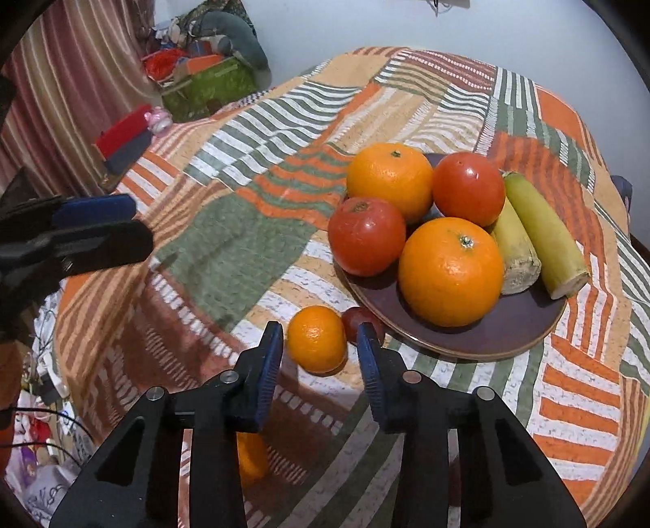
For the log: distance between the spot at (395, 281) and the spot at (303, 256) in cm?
6.5

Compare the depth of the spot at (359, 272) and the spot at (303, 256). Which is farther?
spot at (303, 256)

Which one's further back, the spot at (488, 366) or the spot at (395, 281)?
spot at (395, 281)

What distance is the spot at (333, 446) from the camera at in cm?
10.2

